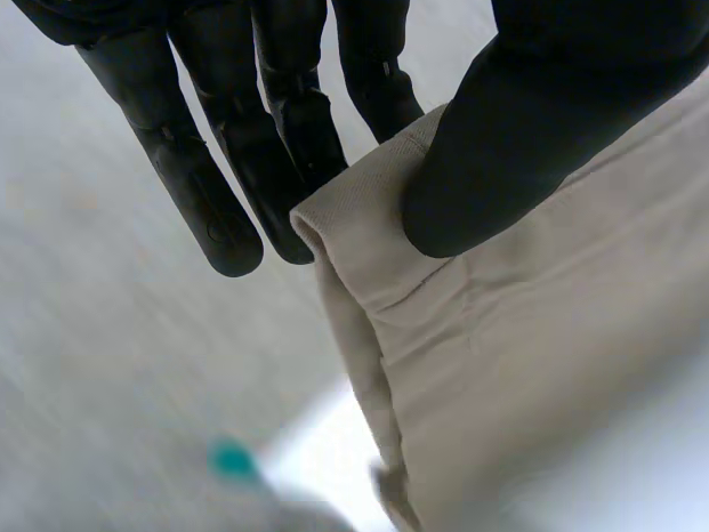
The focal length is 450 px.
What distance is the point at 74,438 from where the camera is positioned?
0.542 metres

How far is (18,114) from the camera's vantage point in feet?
1.773

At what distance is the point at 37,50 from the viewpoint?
54.9cm

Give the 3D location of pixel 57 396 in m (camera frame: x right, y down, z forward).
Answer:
(-0.361, 0.159, 0.539)

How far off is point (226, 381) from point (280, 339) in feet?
0.291

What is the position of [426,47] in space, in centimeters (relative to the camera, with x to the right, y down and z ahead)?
(11.1, -33.9, 69.2)

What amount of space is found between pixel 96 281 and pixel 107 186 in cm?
12.1

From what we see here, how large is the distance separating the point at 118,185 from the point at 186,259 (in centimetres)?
12.6

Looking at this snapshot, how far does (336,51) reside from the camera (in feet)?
2.143

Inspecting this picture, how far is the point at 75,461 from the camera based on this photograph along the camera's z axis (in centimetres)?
54.1

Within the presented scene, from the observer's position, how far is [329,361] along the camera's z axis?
2.066 feet

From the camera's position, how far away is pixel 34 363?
1.752 feet

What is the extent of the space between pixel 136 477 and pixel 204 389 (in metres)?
0.133

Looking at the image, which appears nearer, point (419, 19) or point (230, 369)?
point (230, 369)

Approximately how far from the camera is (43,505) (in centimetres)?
53.1

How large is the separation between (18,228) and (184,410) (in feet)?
0.983

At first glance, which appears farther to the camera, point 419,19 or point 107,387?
point 419,19

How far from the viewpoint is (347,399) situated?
622 millimetres

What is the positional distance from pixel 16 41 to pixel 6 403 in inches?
17.23

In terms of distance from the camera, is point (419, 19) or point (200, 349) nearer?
point (200, 349)

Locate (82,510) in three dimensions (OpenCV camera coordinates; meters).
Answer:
(-0.332, 0.300, 0.541)
